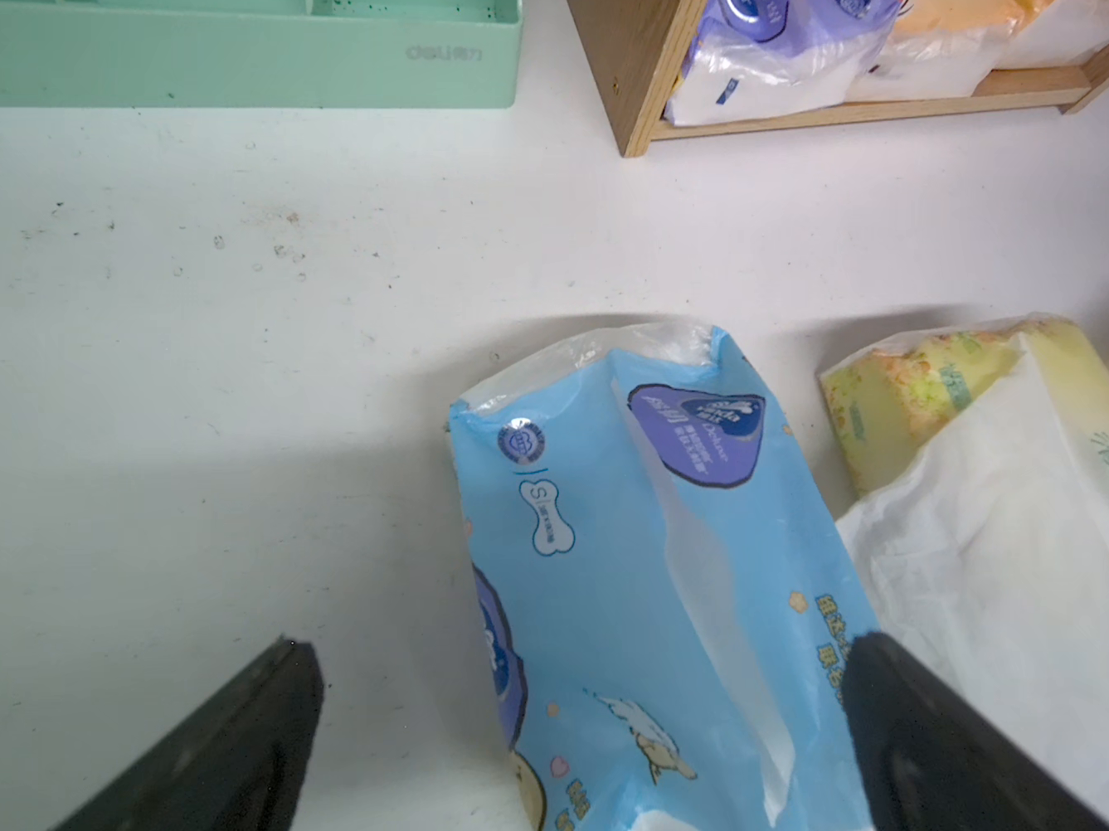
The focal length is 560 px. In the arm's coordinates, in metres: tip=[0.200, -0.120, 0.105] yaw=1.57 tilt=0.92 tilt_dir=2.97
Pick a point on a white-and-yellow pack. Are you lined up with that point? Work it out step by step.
White-and-yellow pack: pixel (957, 23)
Going straight down, the gripper lands at: (543, 649)
Gap right in the picture ≈ 0.187 m
Gap up in the picture ≈ 0.245 m
Picture right, in the arm's axes = (cos(yaw), sin(yaw)) = (cos(1.57), sin(1.57)) = (0.001, 1.000)
Picture up, in the arm's axes = (-sin(yaw), cos(yaw)) = (-1.000, 0.001)
Move = gap right × picture right + gap up × picture up = 0.187 × (0.001, 1.000) + 0.245 × (-1.000, 0.001) = (-0.245, 0.187) m
Target = tip + move = (0.200, -0.120) + (-0.245, 0.187) = (-0.045, 0.067) m
Length of the move = √((-0.245)² + 0.187²) = 0.308 m
Lined up (within 0.02 m)? 0.308 ≥ 0.02, so no
